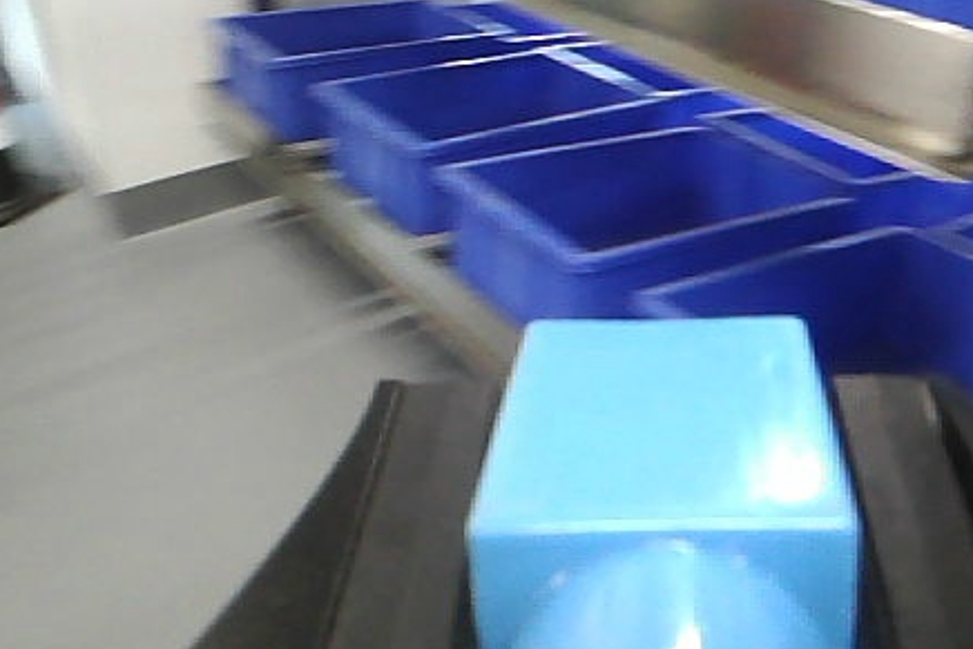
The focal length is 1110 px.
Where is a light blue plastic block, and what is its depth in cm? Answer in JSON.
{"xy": [670, 431], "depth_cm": 9.8}
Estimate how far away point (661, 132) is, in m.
1.66
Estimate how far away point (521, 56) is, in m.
1.93
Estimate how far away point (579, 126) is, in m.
1.69
